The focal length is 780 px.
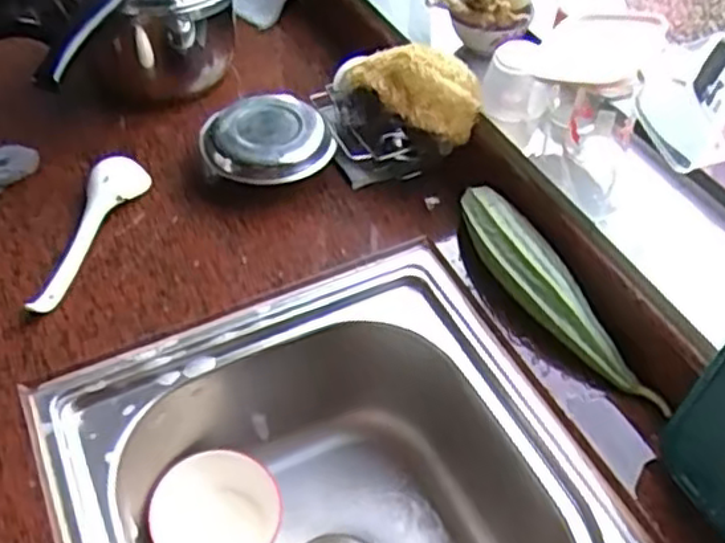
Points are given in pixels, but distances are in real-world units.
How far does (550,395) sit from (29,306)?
0.503m

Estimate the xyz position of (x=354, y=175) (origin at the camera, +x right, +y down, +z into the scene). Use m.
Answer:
(-0.009, -0.110, 0.890)

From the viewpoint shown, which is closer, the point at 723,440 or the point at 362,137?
the point at 723,440

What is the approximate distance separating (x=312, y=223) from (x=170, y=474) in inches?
11.91

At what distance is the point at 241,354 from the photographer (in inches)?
30.49

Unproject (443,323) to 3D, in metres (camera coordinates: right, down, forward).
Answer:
(0.080, 0.052, 0.791)

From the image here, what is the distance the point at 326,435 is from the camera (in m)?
0.889

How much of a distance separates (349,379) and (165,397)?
0.666 feet

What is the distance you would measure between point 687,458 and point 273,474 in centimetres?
43.2

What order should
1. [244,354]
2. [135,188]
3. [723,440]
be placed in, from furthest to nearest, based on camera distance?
1. [135,188]
2. [244,354]
3. [723,440]

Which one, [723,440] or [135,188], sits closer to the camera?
[723,440]

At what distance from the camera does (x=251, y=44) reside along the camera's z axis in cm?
107.7

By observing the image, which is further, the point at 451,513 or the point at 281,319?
the point at 451,513

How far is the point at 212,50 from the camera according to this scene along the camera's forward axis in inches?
44.47

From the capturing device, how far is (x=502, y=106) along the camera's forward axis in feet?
2.921

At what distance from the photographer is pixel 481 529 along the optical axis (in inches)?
33.39

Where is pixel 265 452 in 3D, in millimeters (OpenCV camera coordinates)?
(-107, 199, 866)

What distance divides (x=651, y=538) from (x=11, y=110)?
37.04 inches

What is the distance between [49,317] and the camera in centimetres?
75.7

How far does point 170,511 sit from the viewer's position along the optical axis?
793 mm

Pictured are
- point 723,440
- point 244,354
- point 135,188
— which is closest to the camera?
point 723,440

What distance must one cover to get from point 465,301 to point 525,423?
5.38 inches

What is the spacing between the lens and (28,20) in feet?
2.861
